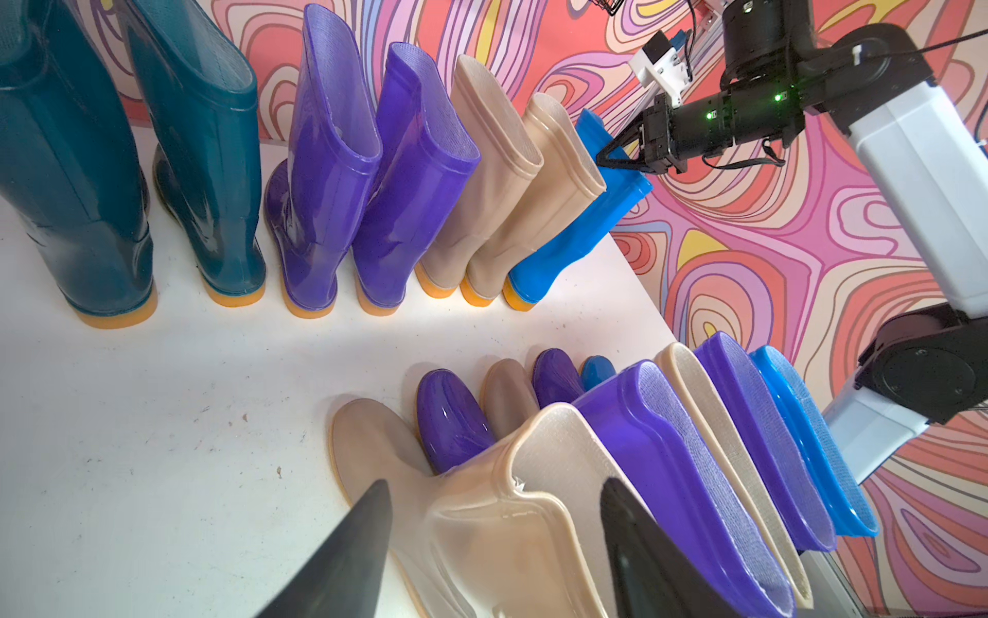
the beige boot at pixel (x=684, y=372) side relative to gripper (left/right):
right
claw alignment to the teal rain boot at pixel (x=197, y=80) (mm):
left: 179, up: 106
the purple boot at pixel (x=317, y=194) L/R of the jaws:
left
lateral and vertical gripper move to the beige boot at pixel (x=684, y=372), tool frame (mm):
right: 159, down: 91
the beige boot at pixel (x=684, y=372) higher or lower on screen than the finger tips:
higher
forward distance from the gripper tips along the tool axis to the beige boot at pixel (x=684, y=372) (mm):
172
